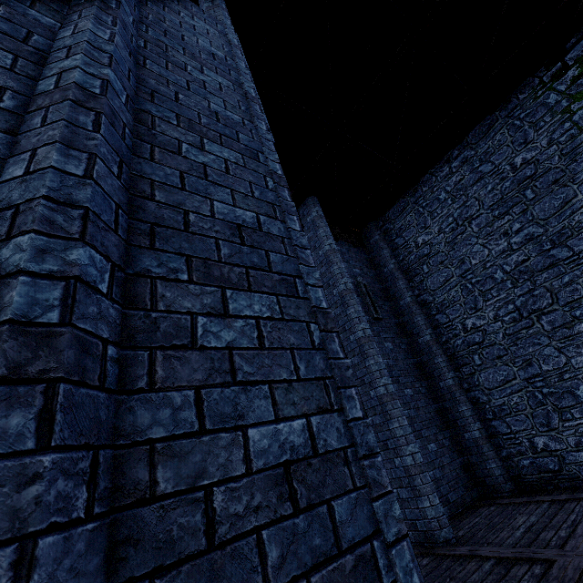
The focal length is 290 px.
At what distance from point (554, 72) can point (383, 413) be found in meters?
10.4

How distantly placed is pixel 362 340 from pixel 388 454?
2661mm

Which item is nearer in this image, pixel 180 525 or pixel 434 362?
pixel 180 525

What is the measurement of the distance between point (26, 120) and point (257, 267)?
142 centimetres

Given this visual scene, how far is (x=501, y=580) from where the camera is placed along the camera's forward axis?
13.1 ft

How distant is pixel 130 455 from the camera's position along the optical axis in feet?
3.39

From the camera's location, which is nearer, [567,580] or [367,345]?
[567,580]

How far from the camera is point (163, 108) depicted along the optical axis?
2.32 meters

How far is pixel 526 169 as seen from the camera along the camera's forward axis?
27.5 feet

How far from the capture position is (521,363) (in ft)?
26.0

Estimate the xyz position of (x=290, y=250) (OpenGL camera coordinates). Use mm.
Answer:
(-11, 312, -2244)

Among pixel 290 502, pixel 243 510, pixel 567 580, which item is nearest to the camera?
pixel 243 510

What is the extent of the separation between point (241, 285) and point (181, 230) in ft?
1.58

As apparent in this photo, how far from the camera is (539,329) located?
7711mm

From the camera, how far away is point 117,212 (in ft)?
4.81

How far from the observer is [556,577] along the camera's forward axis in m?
3.68

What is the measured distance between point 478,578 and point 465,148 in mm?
11046

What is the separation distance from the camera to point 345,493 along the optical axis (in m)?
1.41

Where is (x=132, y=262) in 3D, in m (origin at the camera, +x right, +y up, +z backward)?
(-0.79, 0.14, -1.44)

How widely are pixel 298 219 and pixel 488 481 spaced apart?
31.2ft

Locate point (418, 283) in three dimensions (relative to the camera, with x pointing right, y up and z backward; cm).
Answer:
(463, 28, -1062)

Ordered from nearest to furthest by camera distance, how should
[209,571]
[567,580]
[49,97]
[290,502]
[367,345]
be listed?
[209,571]
[290,502]
[49,97]
[567,580]
[367,345]

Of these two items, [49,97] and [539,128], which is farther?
[539,128]
